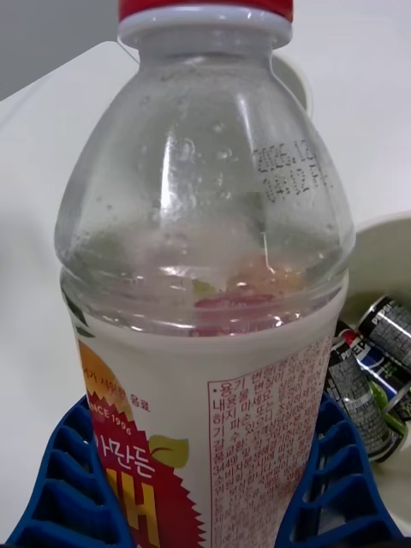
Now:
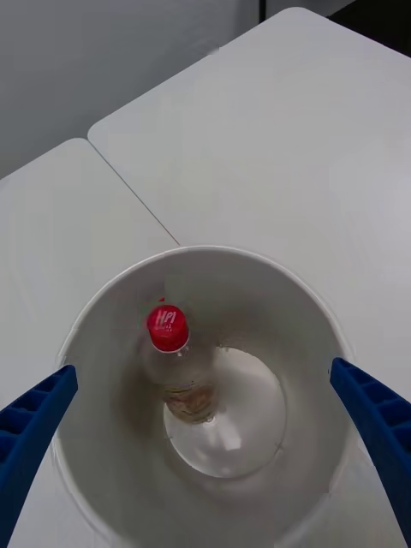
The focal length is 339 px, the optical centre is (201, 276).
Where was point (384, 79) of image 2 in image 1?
out of view
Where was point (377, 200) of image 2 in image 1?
[368, 74]
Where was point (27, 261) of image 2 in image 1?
[66, 134]
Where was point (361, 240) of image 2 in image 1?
[351, 104]
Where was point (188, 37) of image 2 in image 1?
out of view
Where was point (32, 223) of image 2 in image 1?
[69, 106]
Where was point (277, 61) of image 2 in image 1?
out of view
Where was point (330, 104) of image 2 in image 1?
out of view
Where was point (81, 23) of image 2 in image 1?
out of view
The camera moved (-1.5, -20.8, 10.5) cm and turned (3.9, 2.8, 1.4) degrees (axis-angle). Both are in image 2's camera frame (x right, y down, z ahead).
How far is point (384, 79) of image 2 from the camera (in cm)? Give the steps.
In image 1: out of view, so can't triangulate
Depth by eye ≈ 65.0 cm
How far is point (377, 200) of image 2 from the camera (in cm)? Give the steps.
In image 1: (368, 74)
Lens distortion: too large to triangulate
Depth by eye ≈ 52.5 cm
